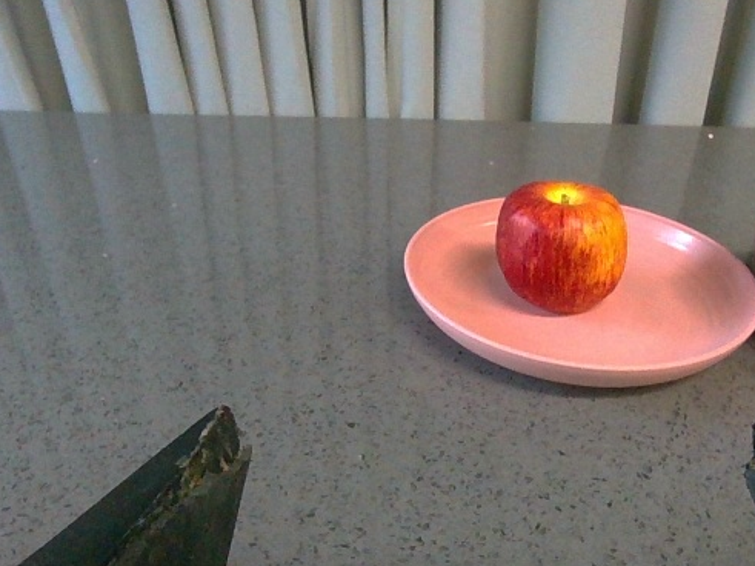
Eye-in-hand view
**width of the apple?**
About 6.9 centimeters

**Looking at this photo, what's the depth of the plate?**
About 33.3 centimeters

